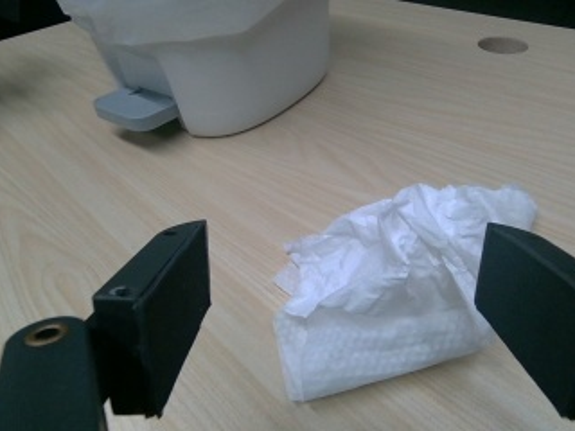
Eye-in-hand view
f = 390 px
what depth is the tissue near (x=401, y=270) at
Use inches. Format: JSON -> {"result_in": 6}
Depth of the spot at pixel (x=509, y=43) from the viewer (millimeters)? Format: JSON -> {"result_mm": 407}
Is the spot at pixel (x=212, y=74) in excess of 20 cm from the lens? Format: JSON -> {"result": true}
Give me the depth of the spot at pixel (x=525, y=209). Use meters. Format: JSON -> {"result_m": 0.21}
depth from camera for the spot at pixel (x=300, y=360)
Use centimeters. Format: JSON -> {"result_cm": 16}
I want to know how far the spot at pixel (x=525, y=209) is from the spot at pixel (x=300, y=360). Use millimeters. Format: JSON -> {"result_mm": 151}
